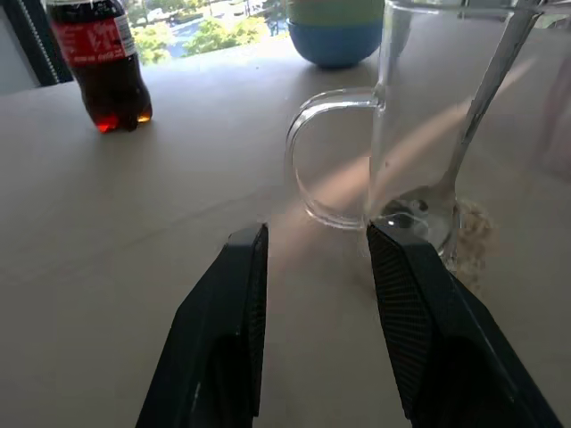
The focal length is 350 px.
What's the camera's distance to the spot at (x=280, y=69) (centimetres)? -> 46.8 cm
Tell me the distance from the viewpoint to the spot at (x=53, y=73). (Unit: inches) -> 24.6 in
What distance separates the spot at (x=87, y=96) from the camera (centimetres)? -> 31.4 cm
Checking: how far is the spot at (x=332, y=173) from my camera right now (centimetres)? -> 24.2 cm
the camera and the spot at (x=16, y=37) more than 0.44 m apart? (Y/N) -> Y
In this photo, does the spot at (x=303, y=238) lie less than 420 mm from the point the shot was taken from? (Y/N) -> Y
